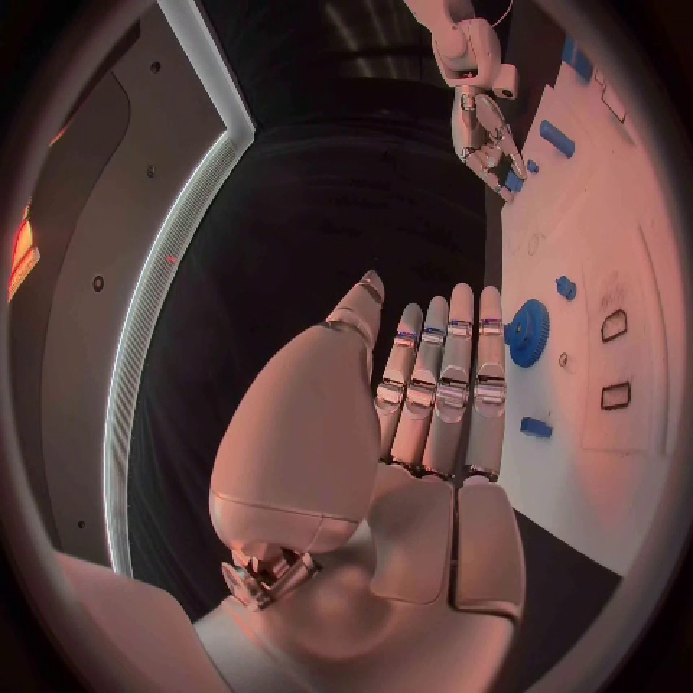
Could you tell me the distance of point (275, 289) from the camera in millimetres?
696

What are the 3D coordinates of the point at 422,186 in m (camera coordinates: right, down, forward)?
(0.278, -0.505, 0.652)

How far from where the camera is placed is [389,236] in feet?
2.087

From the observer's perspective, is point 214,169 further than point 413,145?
Yes

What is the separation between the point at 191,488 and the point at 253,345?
0.623 m

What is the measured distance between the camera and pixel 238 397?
0.648m

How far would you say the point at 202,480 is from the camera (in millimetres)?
610

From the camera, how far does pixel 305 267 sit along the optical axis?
681mm

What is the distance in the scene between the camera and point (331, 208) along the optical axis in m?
0.711

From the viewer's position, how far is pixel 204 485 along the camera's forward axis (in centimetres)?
60.3

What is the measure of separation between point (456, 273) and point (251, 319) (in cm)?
73.8

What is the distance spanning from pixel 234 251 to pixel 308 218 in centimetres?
38.9

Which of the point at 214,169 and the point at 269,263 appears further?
the point at 214,169

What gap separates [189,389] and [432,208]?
1178 millimetres

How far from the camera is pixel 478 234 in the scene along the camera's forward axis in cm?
57.5

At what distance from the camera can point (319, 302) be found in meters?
0.644

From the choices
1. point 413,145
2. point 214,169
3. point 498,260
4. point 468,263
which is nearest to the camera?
point 498,260

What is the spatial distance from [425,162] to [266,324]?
852mm

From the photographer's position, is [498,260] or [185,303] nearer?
[498,260]

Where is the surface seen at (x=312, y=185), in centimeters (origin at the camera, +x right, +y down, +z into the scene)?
(-17.6, -58.1, 76.5)

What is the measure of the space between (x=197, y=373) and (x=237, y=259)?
17.78 inches

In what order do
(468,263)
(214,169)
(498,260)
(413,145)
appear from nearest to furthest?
(498,260), (468,263), (413,145), (214,169)

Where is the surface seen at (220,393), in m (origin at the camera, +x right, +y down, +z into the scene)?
(-0.520, 0.148, 0.669)
